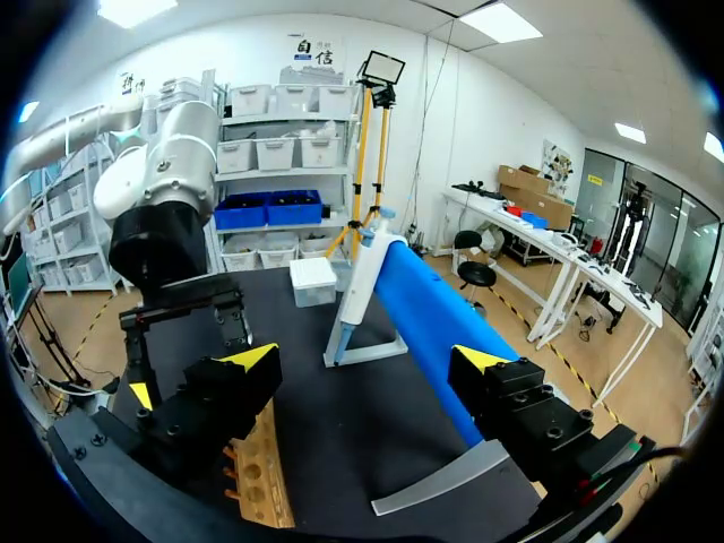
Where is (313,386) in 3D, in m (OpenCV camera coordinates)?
(-0.092, 0.212, 0.369)

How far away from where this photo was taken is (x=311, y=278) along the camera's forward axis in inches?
22.14

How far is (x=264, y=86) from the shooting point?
3.944 ft

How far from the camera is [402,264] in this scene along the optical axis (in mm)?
244

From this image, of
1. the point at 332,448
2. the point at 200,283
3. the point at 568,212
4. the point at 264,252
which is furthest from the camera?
the point at 568,212

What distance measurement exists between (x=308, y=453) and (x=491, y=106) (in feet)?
11.51

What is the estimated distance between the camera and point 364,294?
0.28 meters

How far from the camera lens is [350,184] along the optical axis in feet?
7.28

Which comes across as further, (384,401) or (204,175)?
(384,401)

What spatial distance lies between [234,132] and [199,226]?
2109 millimetres

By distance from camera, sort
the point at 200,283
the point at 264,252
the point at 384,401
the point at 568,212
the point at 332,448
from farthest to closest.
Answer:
1. the point at 568,212
2. the point at 264,252
3. the point at 384,401
4. the point at 332,448
5. the point at 200,283

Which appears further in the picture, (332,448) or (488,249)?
(488,249)

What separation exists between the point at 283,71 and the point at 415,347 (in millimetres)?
2416

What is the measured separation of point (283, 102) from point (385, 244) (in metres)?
1.70

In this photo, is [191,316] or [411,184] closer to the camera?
[191,316]

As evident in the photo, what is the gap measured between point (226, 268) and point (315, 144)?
120.9cm

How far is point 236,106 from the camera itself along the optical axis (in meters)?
1.23

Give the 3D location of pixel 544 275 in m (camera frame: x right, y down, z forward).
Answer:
(2.314, 0.150, 2.481)

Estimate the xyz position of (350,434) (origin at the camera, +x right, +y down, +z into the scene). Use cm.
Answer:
(-2.5, 25.8, 29.3)

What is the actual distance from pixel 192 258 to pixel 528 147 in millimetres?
4080

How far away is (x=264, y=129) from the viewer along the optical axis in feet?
5.65

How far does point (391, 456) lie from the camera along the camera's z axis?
10.30 inches

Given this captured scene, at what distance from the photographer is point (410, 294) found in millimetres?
220
